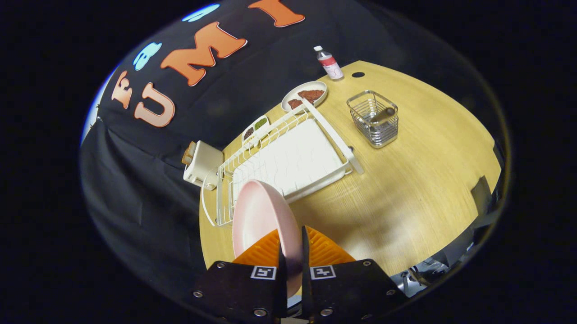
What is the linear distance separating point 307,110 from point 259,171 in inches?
9.89

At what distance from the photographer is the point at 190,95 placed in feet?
1.633

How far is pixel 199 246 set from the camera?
2.434 feet

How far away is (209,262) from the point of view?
0.412m

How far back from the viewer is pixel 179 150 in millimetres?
751

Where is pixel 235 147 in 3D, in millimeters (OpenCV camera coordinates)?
(-268, -110, 649)

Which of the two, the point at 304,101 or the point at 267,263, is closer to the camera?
the point at 267,263

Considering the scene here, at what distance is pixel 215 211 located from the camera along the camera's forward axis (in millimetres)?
520

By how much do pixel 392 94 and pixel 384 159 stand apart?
0.251 metres

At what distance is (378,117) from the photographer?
21.0 cm

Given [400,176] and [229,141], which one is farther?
[229,141]

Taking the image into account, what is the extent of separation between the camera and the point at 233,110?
648 mm

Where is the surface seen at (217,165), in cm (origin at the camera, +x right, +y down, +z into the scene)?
(-31.8, -1.2, 57.1)

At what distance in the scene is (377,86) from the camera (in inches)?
13.37

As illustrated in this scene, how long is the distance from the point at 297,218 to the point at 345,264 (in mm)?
244

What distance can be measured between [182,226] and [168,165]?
47.4 centimetres

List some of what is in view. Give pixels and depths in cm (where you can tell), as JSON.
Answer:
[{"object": "pink plate", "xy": [262, 216]}, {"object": "dish rack", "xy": [288, 157], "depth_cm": 39.9}]

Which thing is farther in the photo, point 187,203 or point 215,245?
point 187,203
